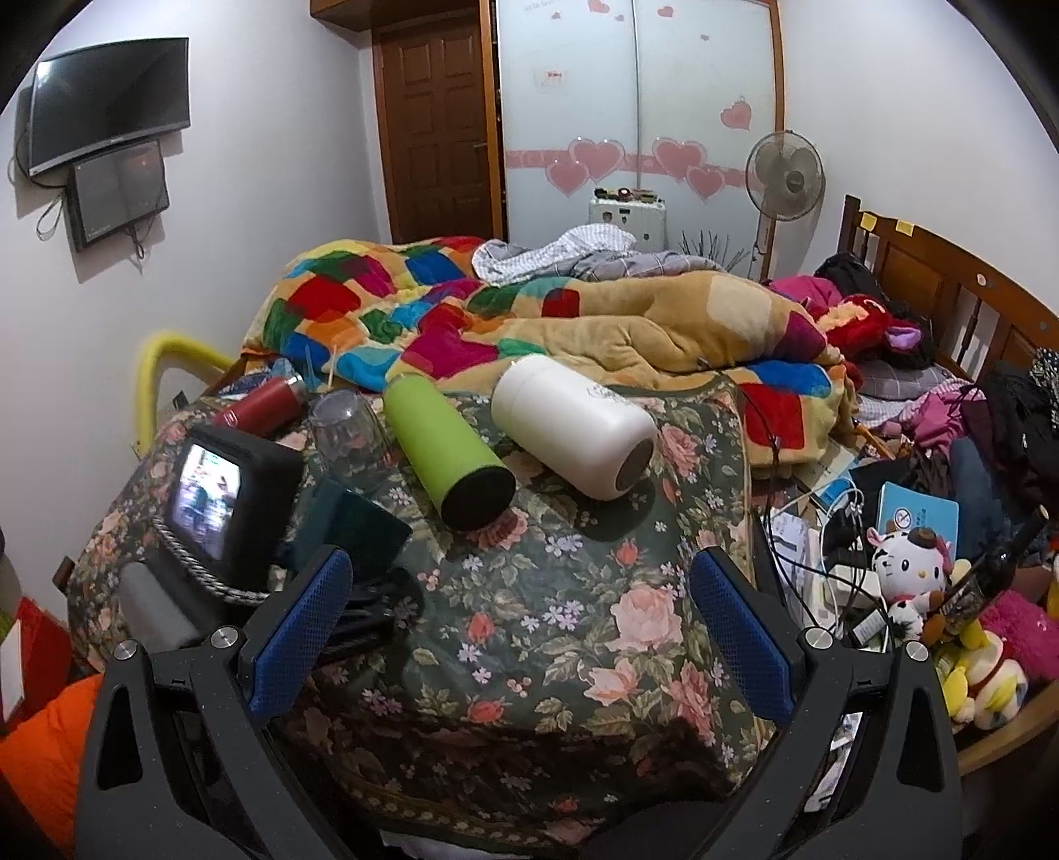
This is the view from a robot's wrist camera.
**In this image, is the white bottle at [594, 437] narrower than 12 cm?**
yes

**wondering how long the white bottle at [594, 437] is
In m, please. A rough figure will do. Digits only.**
0.14

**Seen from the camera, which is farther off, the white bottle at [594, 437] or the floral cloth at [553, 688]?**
white bottle

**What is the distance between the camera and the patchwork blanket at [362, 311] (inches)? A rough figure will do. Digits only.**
33

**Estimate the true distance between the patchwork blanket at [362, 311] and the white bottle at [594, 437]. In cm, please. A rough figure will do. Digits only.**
73

